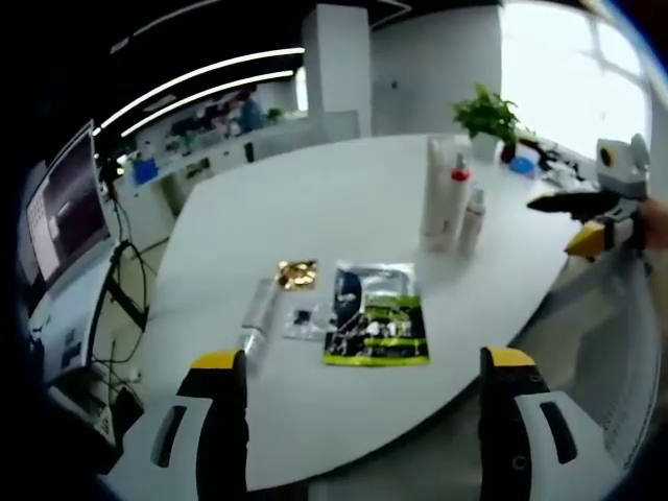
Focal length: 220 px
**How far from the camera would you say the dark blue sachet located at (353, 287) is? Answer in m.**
It's about 0.302 meters away.

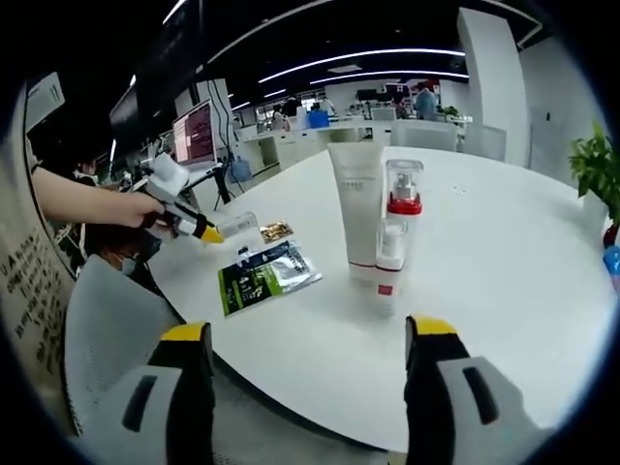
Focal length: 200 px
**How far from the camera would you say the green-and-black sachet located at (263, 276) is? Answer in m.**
It's about 0.320 meters away.

